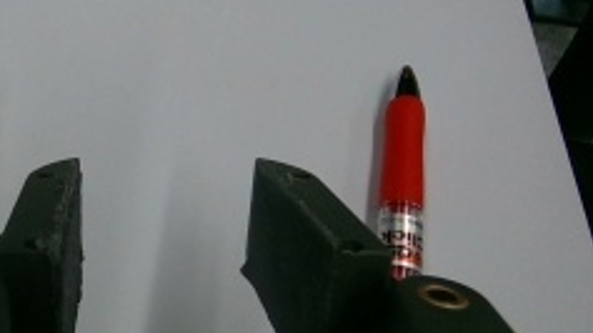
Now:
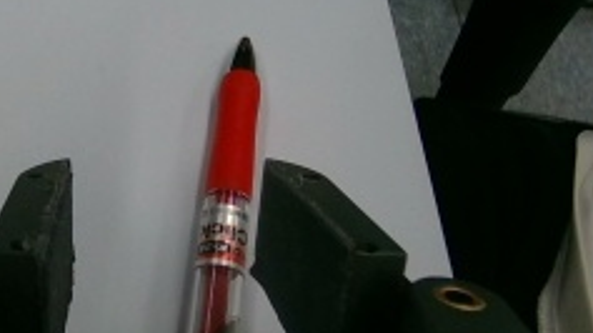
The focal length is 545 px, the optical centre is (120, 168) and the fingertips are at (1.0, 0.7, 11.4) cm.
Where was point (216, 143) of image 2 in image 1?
[386, 161]
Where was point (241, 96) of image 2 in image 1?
[410, 120]
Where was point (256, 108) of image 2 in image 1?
[422, 132]
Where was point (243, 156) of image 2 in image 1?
[416, 173]
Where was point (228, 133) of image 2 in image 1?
[399, 153]
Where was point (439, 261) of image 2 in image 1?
[592, 279]
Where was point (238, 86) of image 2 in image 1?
[406, 111]
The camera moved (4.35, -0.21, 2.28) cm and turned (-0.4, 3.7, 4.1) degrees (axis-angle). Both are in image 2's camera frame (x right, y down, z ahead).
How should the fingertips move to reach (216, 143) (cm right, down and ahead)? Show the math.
Match in image 1: (386, 161)
Lens distortion: small
With the camera's turn undone = (386, 161) rotated by (0.4, -3.7, -4.1) degrees = (343, 140)
Disparity in x = 343 - 216 = 127 px
Pixels from centre = 343 - 120 = 223 px
Depth = (focal length * move right - pixels from centre * move ahead) / disparity = (545 * 4.35 - 223 * 2.28) / 127 = (2370.75 - 508.44) / 127 = 1862.31 / 127 = 14.7 cm
Right of the camera = (x - centre x) * depth / focal length = (216 - 120) * 14.7 / 545 = 2.6 cm
Down from the camera = (y - centre y) * depth / focal length = (143 - 168) * 14.7 / 545 = -0.7 cm
Offset = (right, down, depth) - fingertips = (2.6, -0.7, 14.7) - (1.0, 0.7, 11.4) = (1.6, -1.4, 3.3) cm
Would closing now pinch that exact spot? no
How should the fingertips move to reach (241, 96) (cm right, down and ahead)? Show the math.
Match in image 1: (410, 120)
Lens distortion: small
With the camera's turn undone = (410, 120) rotated by (0.4, -3.7, -4.1) degrees = (362, 99)
Disparity in x = 362 - 241 = 121 px
Pixels from centre = 362 - 120 = 242 px
Depth = (focal length * move right - pixels from centre * move ahead) / disparity = (545 * 4.35 - 242 * 2.28) / 121 = (2370.75 - 551.76) / 121 = 1818.99 / 121 = 15.0 cm
Right of the camera = (x - centre x) * depth / focal length = (241 - 120) * 15.0 / 545 = 3.3 cm
Down from the camera = (y - centre y) * depth / focal length = (96 - 168) * 15.0 / 545 = -2.0 cm
Offset = (right, down, depth) - fingertips = (3.3, -2.0, 15.0) - (1.0, 0.7, 11.4) = (2.3, -2.7, 3.6) cm
Would closing now pinch that exact spot? no
